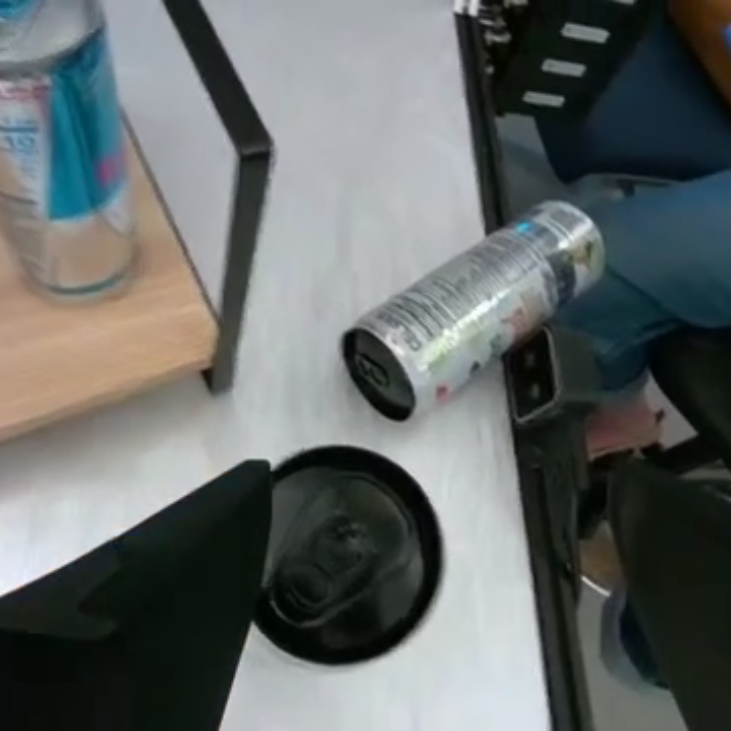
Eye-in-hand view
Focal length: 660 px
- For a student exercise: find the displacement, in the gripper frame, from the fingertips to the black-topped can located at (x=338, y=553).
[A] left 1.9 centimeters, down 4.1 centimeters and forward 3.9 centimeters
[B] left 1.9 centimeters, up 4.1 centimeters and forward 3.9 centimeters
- A
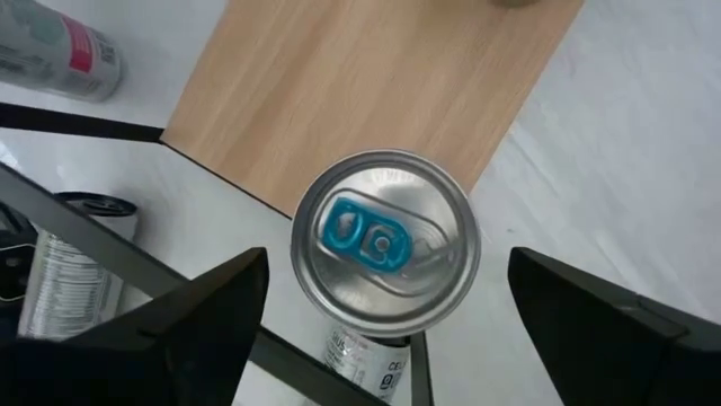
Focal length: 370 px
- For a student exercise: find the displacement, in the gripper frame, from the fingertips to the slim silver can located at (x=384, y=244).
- Left 0.4 centimeters, up 0.8 centimeters and back 0.5 centimeters.
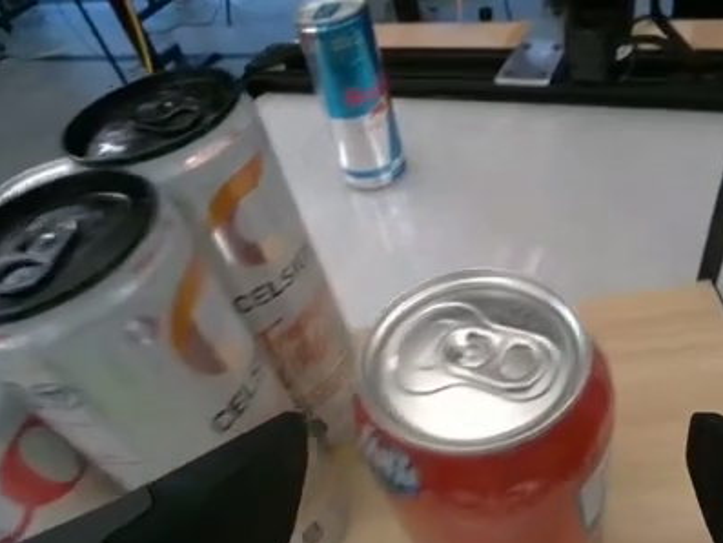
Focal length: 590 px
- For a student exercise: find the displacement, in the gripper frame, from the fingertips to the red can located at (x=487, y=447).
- Left 0.0 centimeters, down 0.7 centimeters and forward 0.8 centimeters.
